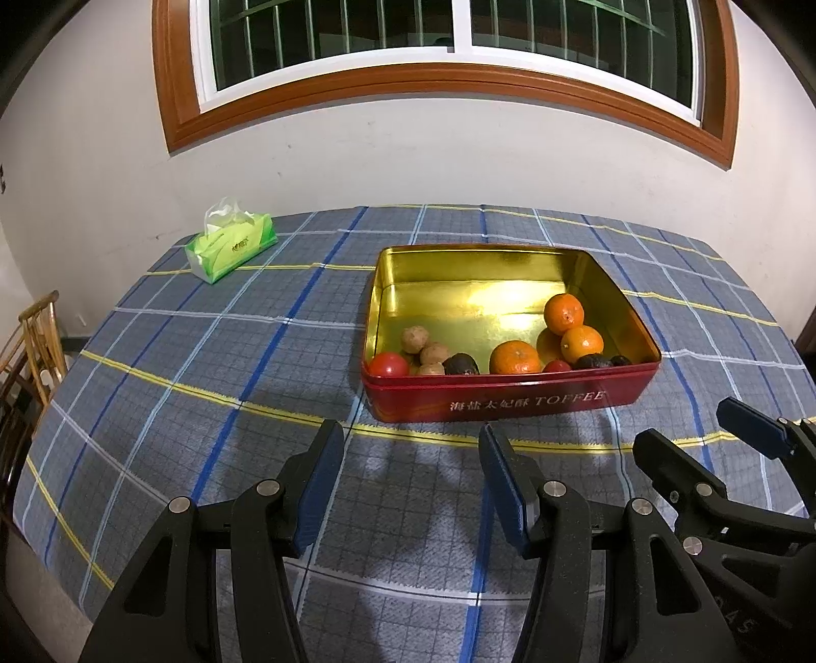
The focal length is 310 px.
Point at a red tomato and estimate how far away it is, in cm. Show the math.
Position in the image: (386, 364)
Edges: (368, 364), (408, 364)
Size in the image = 408 − 368 = 40 px
Physical size ≈ 3.0 cm
Distance = focal length × physical size ÷ size in the image = 310 × 3.0 ÷ 40 = 23.2 cm
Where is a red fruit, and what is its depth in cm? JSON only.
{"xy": [556, 362], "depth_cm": 22.7}
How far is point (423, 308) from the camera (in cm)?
31.8
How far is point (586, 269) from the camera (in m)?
0.31
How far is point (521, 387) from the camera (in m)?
0.20
